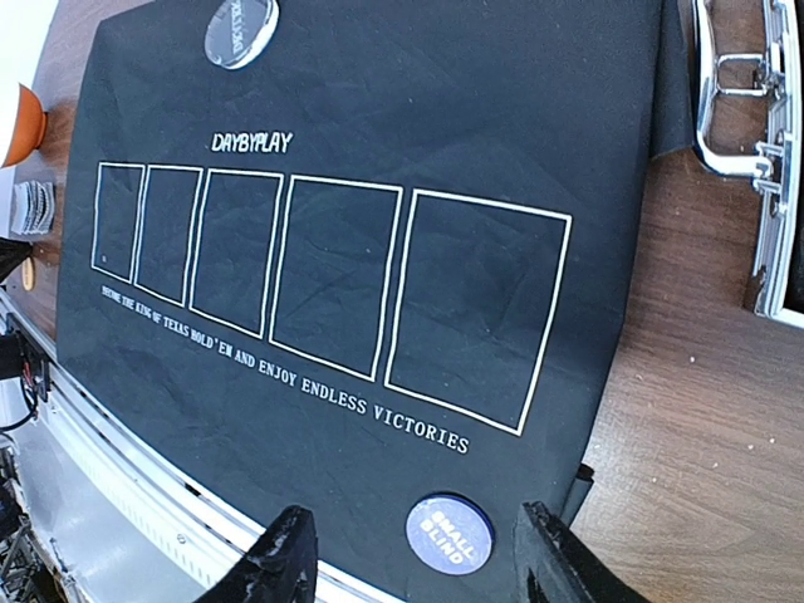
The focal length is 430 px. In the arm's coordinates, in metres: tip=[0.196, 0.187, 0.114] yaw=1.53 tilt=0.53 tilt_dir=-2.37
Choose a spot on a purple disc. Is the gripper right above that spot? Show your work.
Purple disc: pixel (450, 534)
Where the gripper would land: (499, 411)
Offset right in the image ≈ -0.022 m
Offset up in the image ≈ -0.069 m
Image right, in the arm's axes = (cos(yaw), sin(yaw)) = (cos(1.53), sin(1.53)) = (0.041, 0.999)
Image up, in the arm's axes = (-sin(yaw), cos(yaw)) = (-0.999, 0.041)
Move = offset right · image right + offset up · image up = -0.022 · (0.041, 0.999) + (-0.069) · (-0.999, 0.041) = (0.068, -0.025) m
Target = tip + move = (0.196, 0.187) + (0.068, -0.025) = (0.264, 0.162) m
Length of the move = √(0.068² + (-0.025)²) = 0.072 m
Lined up (within 0.02 m)? 0.072 ≥ 0.02, so no
